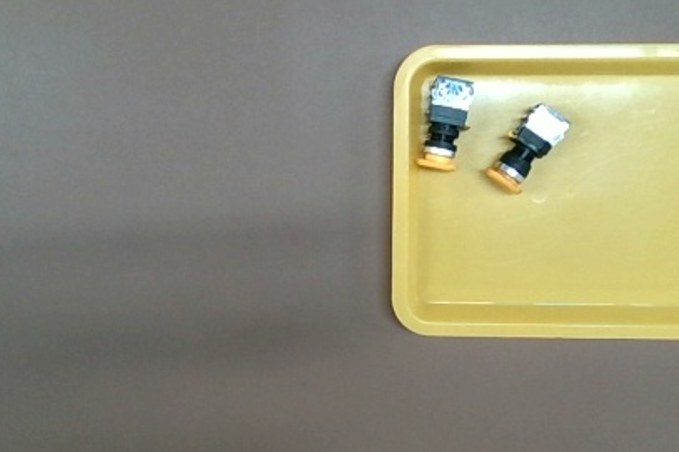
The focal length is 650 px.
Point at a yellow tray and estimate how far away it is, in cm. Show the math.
Location: (618, 247)
Endpoints: (587, 45), (587, 337)
Apparent size = 337 − 45 = 292 px
Actual size ≈ 26.4 cm
Depth = focal length × actual size ÷ apparent size = 650 × 26.4 ÷ 292 = 58.8 cm
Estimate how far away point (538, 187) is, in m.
0.606
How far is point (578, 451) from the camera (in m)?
0.659
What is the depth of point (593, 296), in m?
0.625
